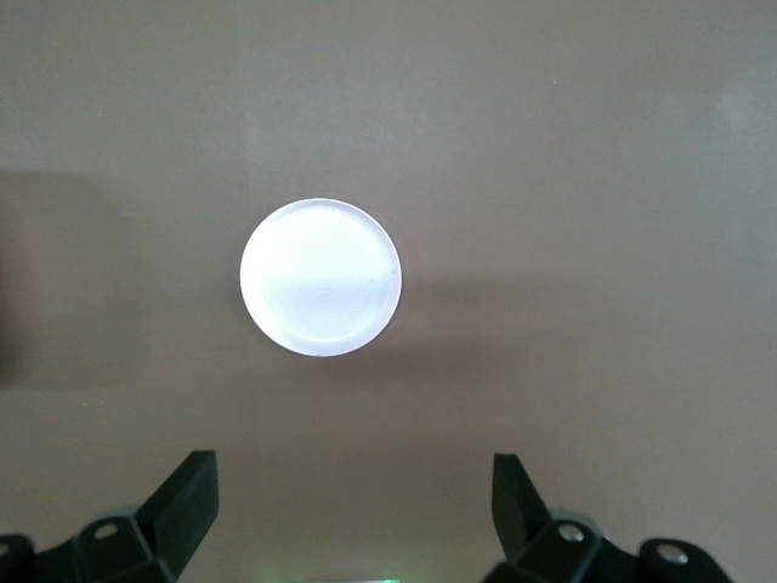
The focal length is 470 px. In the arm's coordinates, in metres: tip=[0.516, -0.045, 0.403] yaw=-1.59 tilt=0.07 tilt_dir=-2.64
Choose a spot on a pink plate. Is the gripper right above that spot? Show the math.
Pink plate: at (318, 277)
Spot straight below the gripper: (367, 284)
Gap right in the picture ≈ -0.057 m
Gap up in the picture ≈ 0.010 m
Picture right, in the arm's axes = (cos(yaw), sin(yaw)) = (cos(-1.59), sin(-1.59)) = (-0.019, -1.000)
Picture up, in the arm's axes = (-sin(yaw), cos(yaw)) = (1.000, -0.019)
Move = gap right × picture right + gap up × picture up = -0.057 × (-0.019, -1.000) + 0.010 × (1.000, -0.019) = (0.011, 0.057) m
Target = tip + move = (0.516, -0.045) + (0.011, 0.057) = (0.527, 0.012) m
Length of the move = √(0.011² + 0.057²) = 0.058 m
Lined up (within 0.02 m)? 0.058 ≥ 0.02, so no
